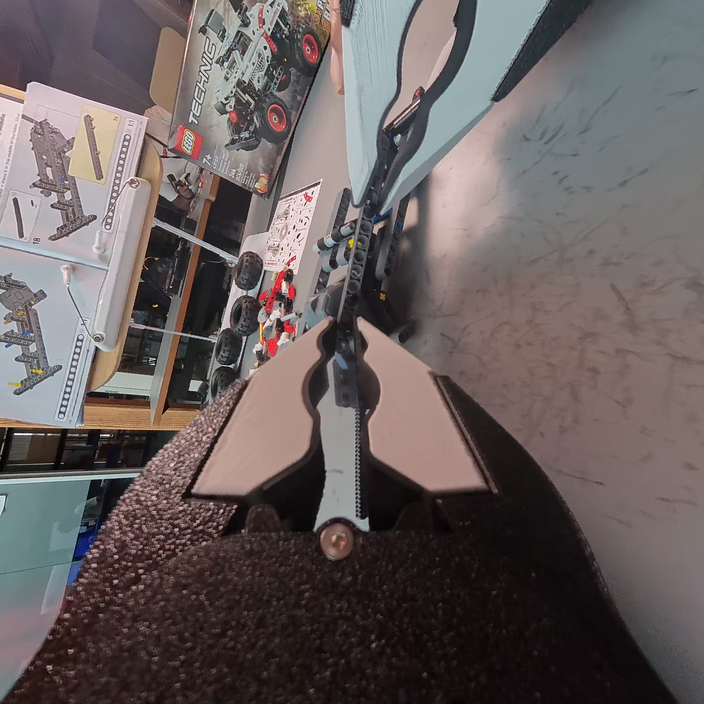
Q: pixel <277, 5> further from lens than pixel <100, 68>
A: No.
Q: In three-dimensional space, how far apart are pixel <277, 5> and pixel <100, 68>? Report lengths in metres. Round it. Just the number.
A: 4.46
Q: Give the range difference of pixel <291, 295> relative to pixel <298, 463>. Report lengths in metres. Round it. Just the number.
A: 0.25
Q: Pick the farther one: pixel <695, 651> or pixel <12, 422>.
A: pixel <12, 422>
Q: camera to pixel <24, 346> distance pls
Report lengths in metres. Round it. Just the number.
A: 0.34
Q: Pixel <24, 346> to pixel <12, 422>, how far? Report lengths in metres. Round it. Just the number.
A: 2.29
